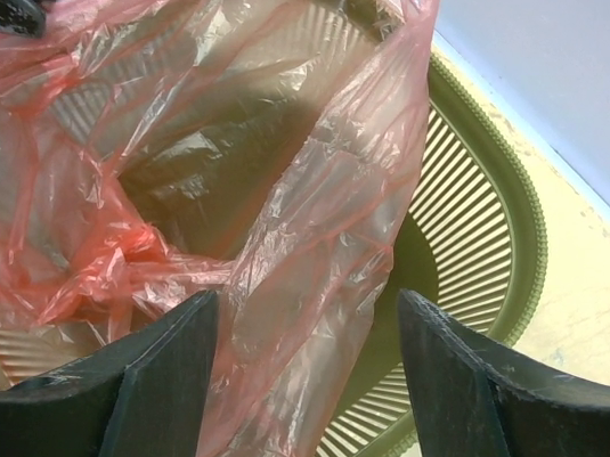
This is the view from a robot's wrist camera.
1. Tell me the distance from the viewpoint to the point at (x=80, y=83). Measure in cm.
~21.2 centimeters
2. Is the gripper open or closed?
The gripper is open, with a gap between its two dark fingers.
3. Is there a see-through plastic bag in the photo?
Yes, there is.
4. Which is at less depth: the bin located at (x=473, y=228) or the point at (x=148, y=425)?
the point at (x=148, y=425)
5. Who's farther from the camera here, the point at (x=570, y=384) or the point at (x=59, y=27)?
the point at (x=59, y=27)
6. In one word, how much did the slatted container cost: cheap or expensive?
Unknown
